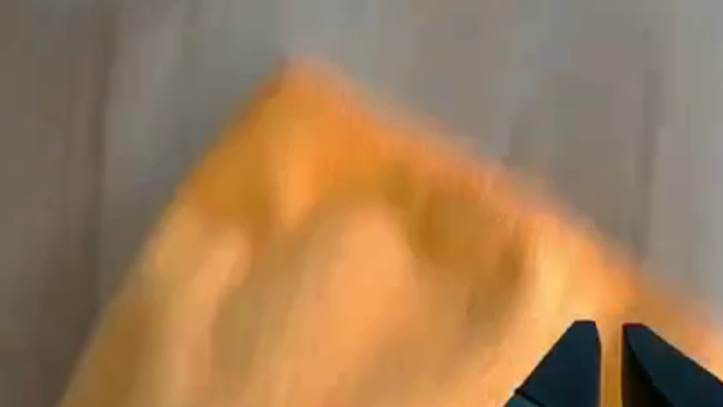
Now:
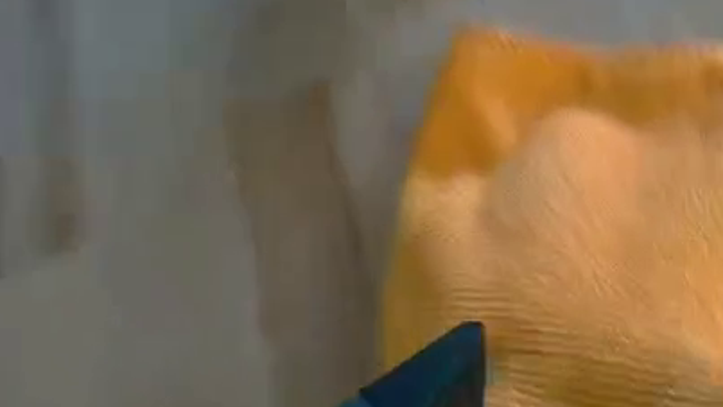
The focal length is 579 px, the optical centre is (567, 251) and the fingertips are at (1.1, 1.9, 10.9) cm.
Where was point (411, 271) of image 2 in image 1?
[130, 333]
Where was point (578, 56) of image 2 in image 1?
[406, 155]
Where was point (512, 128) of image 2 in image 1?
[302, 203]
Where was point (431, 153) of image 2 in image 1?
[207, 189]
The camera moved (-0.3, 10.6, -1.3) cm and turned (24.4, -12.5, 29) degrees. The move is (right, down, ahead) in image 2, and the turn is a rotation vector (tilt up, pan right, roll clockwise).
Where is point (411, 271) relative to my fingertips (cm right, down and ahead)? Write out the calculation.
Match in image 1: (130, 333)
Lens distortion: small
Corrected for the turn = (130, 333) rotated by (-24.4, 12.5, -29) degrees = (387, 789)
Parallax in y = 789 - 271 = 518 px
Pixels from centre = 789 - 251 = 538 px
Depth = (focal length * move down - pixels from centre * move ahead) / parallax = (579 * 10.6 - 538 * (-1.3)) / 518 = (6137.4 - (-699.4)) / 518 = 6836.8 / 518 = 13.2 cm
Right of the camera = (x - centre x) * depth / focal length = (411 - 567) * 13.2 / 579 = -3.6 cm
Down from the camera = (y - centre y) * depth / focal length = (271 - 251) * 13.2 / 579 = 0.5 cm
Offset = (right, down, depth) - fingertips = (-3.6, 0.5, 13.2) - (1.1, 1.9, 10.9) = (-4.7, -1.4, 2.3) cm
Would the fingertips close on that exact spot? no
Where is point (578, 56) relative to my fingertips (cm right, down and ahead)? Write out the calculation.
Match in image 1: (406, 155)
Lens distortion: small
Corrected for the turn = (406, 155) rotated by (-24.4, 12.5, -29) degrees = (565, 456)
Parallax in y = 456 - 56 = 400 px
Pixels from centre = 456 - 251 = 205 px
Depth = (focal length * move down - pixels from centre * move ahead) / parallax = (579 * 10.6 - 205 * (-1.3)) / 400 = (6137.4 - (-266.5)) / 400 = 6403.9 / 400 = 16.0 cm
Right of the camera = (x - centre x) * depth / focal length = (578 - 567) * 16.0 / 579 = 0.3 cm
Down from the camera = (y - centre y) * depth / focal length = (56 - 251) * 16.0 / 579 = -5.4 cm
Offset = (right, down, depth) - fingertips = (0.3, -5.4, 16.0) - (1.1, 1.9, 10.9) = (-0.8, -7.3, 5.1) cm
Would the fingertips close on that exact spot? no
